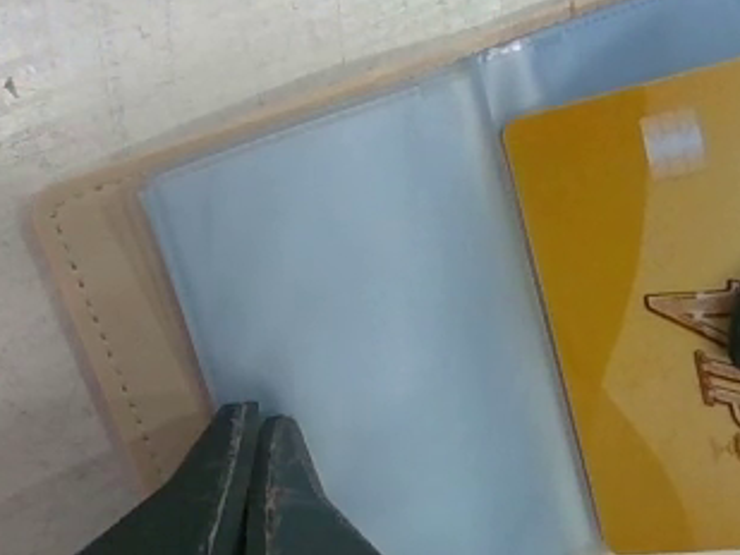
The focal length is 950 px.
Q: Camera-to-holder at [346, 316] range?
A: 15.7cm
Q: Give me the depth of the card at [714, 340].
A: 16.0cm
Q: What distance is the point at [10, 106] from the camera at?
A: 13.7cm
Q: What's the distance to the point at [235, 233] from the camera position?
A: 14.9cm
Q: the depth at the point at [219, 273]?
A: 14.8cm
